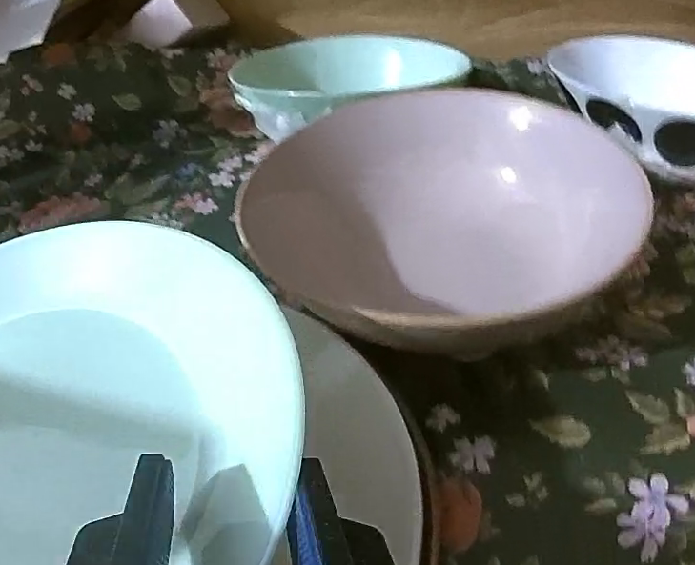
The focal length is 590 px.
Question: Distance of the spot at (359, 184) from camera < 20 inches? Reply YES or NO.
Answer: YES

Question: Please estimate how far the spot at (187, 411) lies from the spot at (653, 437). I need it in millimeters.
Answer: 148 millimeters

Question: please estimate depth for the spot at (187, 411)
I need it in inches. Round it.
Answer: 6 inches

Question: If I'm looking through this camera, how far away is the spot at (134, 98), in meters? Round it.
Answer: 0.36 meters

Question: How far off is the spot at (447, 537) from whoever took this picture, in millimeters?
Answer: 162 millimeters

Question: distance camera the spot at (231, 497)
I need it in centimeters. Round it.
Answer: 12 centimeters

